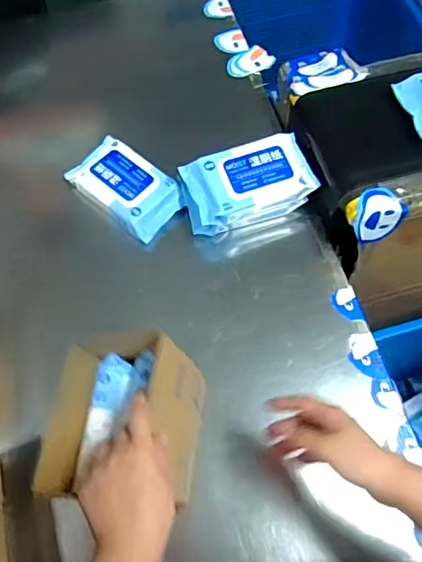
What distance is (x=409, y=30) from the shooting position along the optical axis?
4.539 ft

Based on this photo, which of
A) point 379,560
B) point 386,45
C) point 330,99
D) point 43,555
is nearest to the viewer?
point 379,560

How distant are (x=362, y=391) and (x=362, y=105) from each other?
414 mm

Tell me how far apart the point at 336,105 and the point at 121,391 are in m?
0.513

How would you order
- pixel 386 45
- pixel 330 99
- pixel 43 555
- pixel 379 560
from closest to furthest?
pixel 379 560
pixel 43 555
pixel 330 99
pixel 386 45

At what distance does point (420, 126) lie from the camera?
0.698 metres

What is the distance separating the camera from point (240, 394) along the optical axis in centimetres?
69.4

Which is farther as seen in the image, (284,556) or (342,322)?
(342,322)

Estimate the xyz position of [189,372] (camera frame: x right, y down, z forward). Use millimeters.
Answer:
(-25, 108, 610)

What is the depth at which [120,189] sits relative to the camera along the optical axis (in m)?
0.765

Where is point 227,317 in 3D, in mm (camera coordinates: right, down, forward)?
(24, 52, 726)

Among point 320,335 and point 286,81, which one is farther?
point 286,81

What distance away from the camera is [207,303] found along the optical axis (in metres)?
0.731

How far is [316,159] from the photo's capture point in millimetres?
736

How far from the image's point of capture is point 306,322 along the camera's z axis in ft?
2.370

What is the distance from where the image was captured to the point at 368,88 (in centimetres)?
75.1

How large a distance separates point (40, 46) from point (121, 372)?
0.902 m

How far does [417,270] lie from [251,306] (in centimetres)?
45.0

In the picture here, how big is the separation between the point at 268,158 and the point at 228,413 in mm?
364

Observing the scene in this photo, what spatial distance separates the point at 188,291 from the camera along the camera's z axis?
29.10 inches

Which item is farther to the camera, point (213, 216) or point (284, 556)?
point (213, 216)

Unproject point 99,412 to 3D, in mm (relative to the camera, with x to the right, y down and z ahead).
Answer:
(-122, 144, 567)

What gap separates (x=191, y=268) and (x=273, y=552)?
38.0 cm
